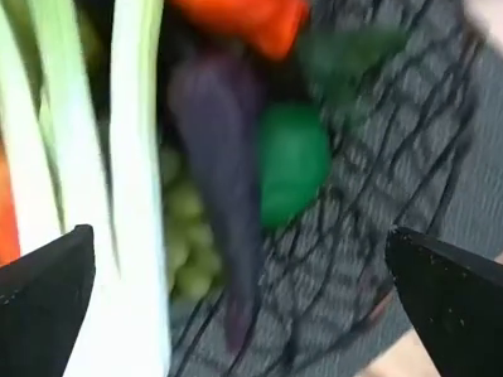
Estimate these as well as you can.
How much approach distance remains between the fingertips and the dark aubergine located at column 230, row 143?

0.083 m

